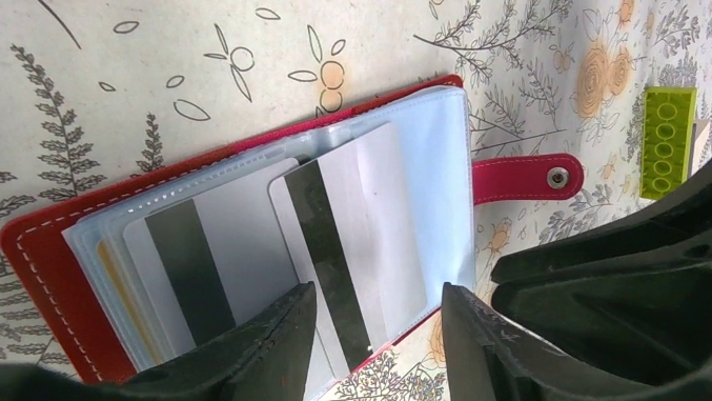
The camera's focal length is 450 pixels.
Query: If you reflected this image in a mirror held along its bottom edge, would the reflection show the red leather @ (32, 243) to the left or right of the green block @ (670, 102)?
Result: left
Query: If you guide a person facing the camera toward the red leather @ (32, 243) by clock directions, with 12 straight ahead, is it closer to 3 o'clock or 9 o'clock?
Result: 3 o'clock
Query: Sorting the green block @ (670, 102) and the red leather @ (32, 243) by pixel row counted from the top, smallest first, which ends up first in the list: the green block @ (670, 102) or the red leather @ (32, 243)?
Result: the green block
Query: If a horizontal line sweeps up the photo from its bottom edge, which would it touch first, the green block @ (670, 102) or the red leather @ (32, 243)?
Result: the red leather
